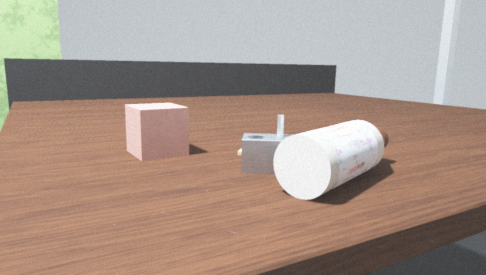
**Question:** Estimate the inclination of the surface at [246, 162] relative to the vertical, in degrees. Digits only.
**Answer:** 0

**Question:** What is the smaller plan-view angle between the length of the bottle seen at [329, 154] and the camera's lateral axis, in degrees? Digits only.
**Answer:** 50

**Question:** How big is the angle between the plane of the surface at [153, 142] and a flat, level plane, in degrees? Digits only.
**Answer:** 90

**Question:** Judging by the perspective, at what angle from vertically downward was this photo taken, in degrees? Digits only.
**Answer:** 79

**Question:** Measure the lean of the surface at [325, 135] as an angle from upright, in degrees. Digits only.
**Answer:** 69

